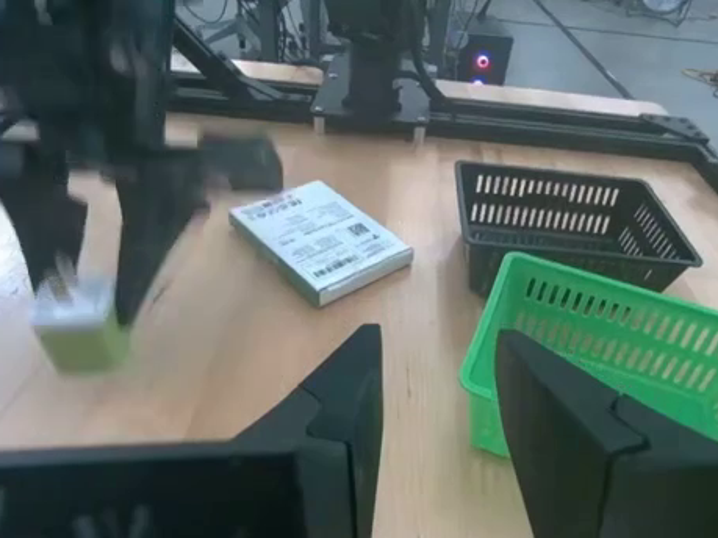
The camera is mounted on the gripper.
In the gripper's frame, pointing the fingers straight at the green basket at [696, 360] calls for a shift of 160 millimetres right and 91 millimetres down.
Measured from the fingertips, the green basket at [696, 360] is 245 millimetres away.
